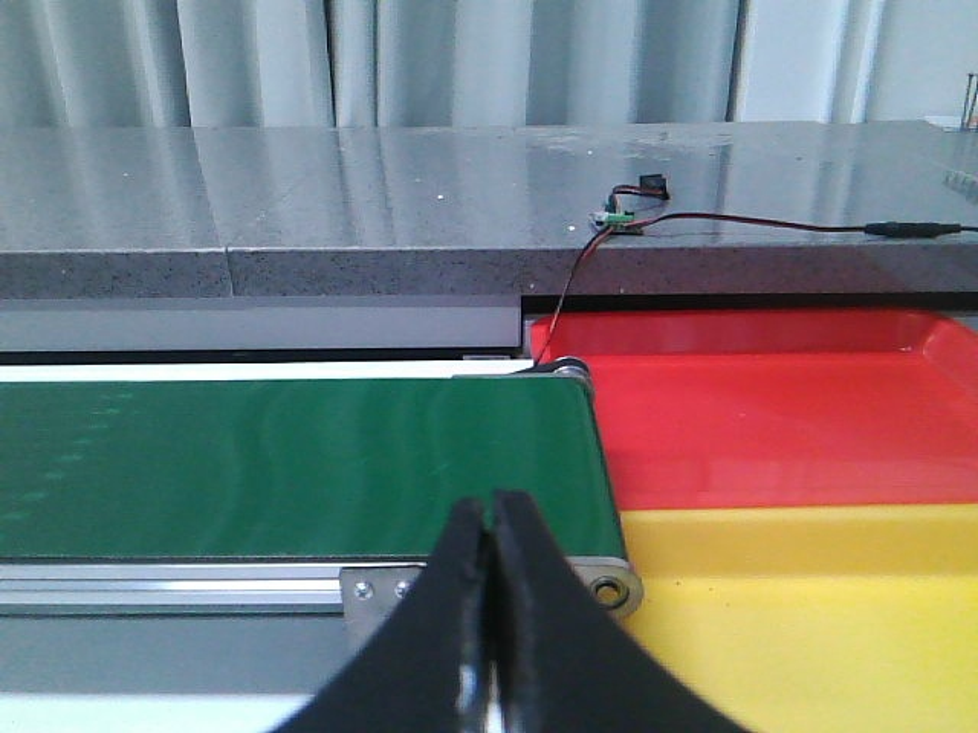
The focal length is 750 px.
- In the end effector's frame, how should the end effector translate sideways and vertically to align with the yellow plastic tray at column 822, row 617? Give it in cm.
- The in-plane displacement from the gripper axis to the yellow plastic tray at column 822, row 617 amounts to 15.0 centimeters right and 16.5 centimeters down.
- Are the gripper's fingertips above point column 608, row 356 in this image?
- No.
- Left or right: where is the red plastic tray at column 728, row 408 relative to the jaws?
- I'd say right.
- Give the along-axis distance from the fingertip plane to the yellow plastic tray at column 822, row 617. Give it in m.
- 0.184 meters more.
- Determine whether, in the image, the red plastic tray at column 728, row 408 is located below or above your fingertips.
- In the image, the red plastic tray at column 728, row 408 is above the fingertips.
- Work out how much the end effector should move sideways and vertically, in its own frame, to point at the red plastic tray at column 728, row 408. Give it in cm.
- To line the gripper up with the red plastic tray at column 728, row 408 in its own frame, it should move 16.3 centimeters right and 15.1 centimeters down.
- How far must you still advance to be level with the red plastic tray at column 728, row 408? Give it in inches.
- Looks like 14.9 inches.
